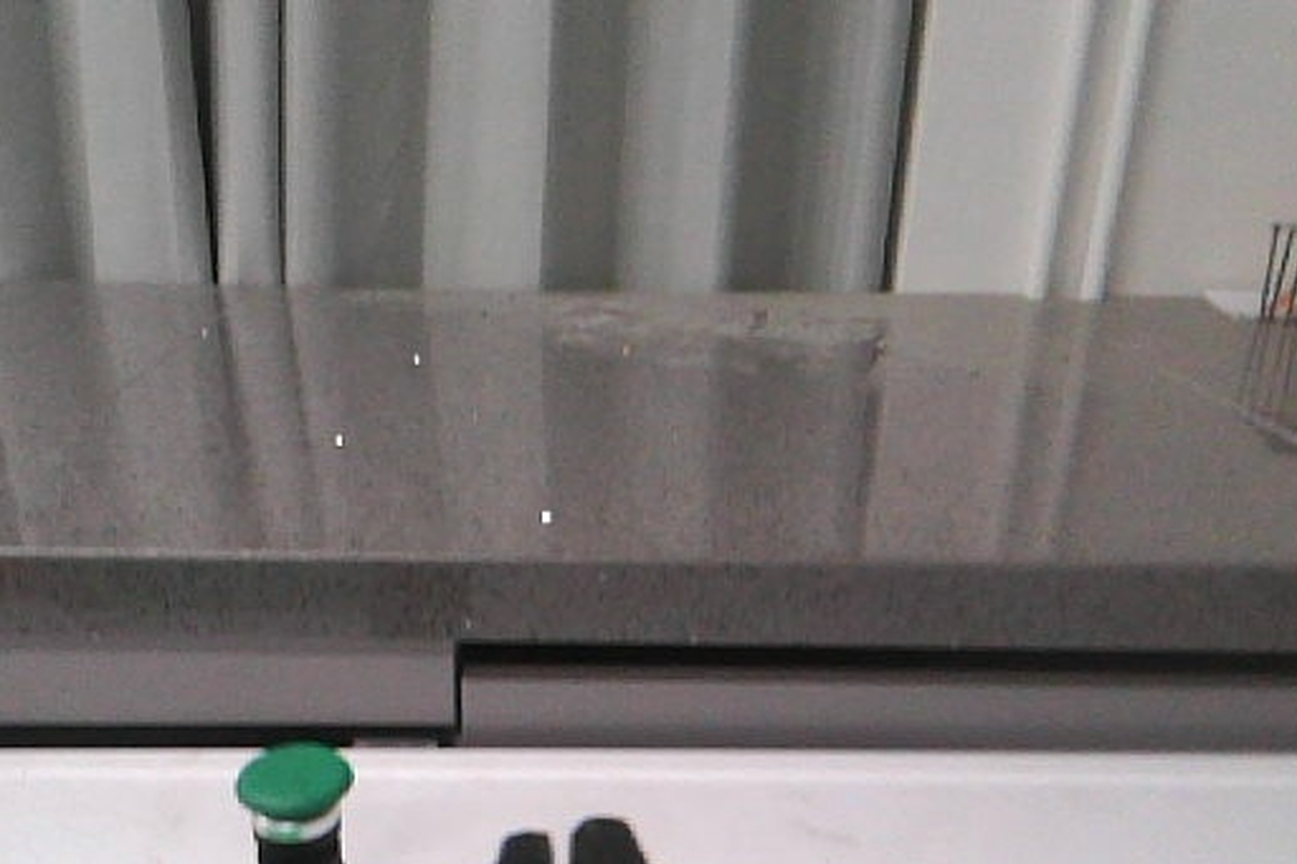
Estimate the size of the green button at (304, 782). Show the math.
True size ≈ 3.7 cm
Endpoints: (236, 782), (350, 782)
Apparent size = 350 − 236 = 114 px
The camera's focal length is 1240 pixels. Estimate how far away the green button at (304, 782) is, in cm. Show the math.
Depth = focal length × true size ÷ apparent size = 1240 × 3.7 ÷ 114 = 40.2 cm
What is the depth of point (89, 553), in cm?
53.7
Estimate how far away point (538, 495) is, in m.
0.610
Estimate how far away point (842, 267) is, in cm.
110.3
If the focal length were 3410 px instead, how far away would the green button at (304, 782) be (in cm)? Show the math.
Depth = focal length × true size ÷ apparent size = 3410 × 3.7 ÷ 114 = 110.7 cm
